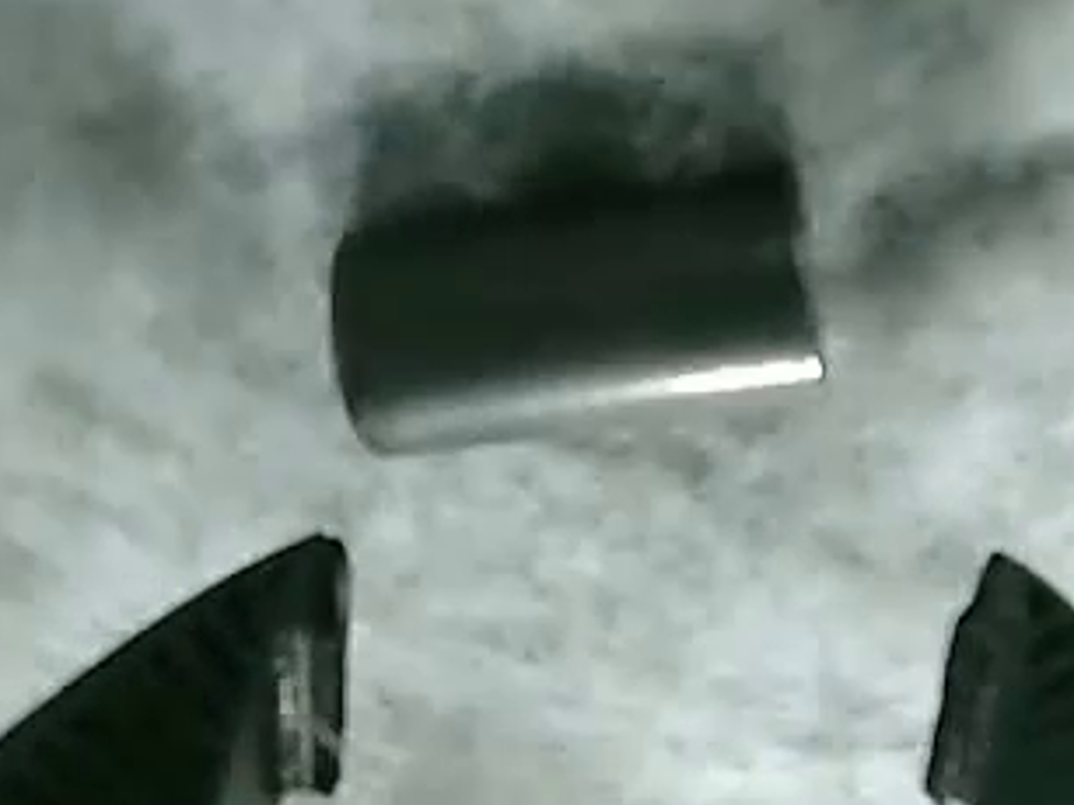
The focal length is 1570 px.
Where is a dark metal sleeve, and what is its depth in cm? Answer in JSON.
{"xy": [575, 306], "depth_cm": 11.9}
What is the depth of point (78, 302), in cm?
12.9
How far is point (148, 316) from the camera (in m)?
0.130
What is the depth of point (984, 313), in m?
0.127
